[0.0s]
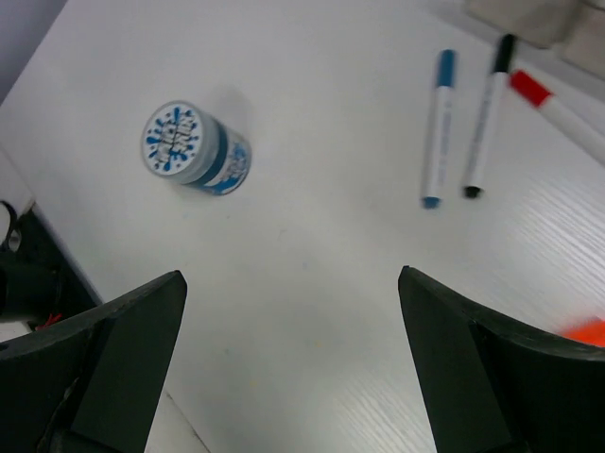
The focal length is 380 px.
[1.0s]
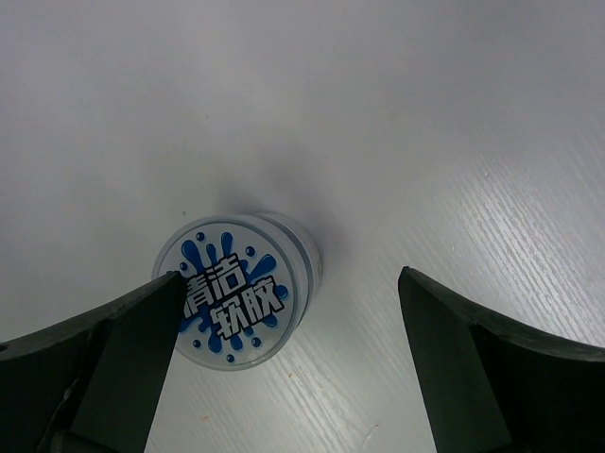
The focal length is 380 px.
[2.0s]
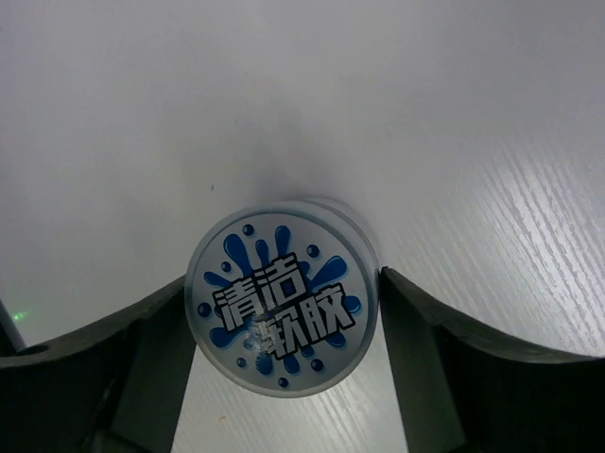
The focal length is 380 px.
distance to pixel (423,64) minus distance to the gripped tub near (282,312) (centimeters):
4.3
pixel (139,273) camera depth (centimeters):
20.5
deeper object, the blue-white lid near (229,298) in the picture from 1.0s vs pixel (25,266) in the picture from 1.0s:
pixel (25,266) in the picture from 1.0s
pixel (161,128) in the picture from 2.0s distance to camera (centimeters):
19.2
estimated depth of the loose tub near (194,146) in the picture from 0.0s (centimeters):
28.1
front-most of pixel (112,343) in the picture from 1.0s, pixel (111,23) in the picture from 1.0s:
pixel (112,343) in the picture from 1.0s
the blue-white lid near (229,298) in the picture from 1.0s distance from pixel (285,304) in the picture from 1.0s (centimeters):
2.2
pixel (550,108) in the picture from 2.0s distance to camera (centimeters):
15.4
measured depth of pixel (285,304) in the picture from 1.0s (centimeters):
14.2
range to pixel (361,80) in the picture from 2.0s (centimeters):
16.8
